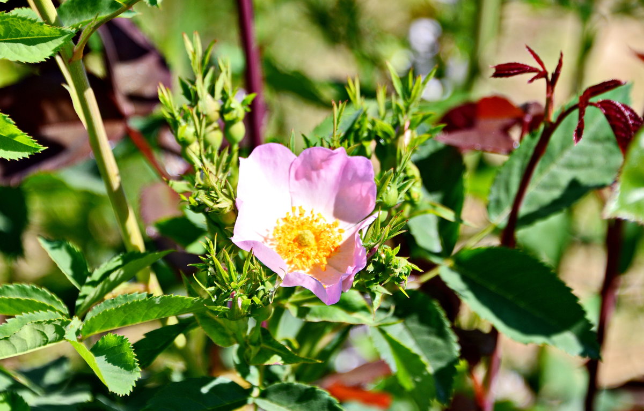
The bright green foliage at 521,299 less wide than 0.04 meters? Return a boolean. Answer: True
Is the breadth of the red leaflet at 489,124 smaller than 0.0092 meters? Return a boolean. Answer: False
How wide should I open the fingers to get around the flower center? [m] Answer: 0.024
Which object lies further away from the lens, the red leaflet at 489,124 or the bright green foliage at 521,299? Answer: red leaflet
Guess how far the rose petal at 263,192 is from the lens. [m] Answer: 0.292
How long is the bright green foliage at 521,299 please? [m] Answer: 0.058
